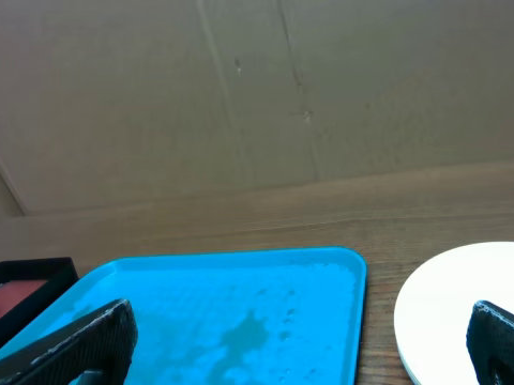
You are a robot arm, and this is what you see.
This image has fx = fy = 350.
1. In which direction and by how much should the end effector translate sideways to align with the turquoise tray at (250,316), in inches? Round it.
Left: 2 inches
2. What distance along the pointing axis separates the jaws from the turquoise tray, in inches? Round it.
8 inches
